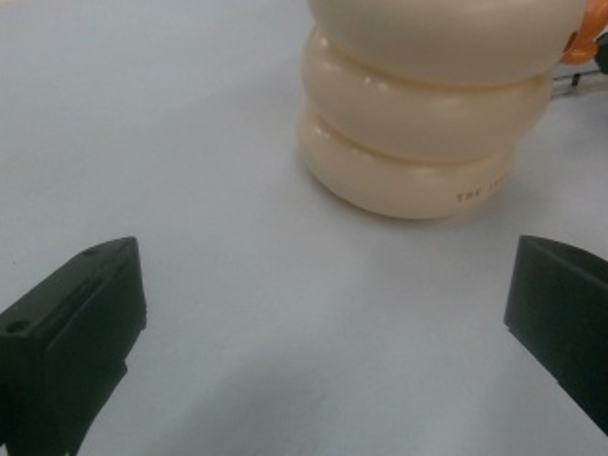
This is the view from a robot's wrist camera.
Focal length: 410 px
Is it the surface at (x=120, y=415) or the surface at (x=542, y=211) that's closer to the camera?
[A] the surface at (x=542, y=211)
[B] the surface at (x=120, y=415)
[B]
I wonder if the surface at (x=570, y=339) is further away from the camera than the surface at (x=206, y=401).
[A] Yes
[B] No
[B]
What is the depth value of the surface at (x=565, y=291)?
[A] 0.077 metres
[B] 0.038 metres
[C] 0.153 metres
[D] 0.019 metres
[A]
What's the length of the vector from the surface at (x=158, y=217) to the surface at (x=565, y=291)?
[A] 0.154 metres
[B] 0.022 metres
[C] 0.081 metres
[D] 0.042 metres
[A]
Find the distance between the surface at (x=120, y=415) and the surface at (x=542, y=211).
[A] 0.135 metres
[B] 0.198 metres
[B]
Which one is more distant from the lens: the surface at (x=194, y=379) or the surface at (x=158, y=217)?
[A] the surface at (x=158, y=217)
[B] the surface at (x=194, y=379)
[A]
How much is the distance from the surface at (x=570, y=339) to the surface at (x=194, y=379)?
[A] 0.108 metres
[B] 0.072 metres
[A]
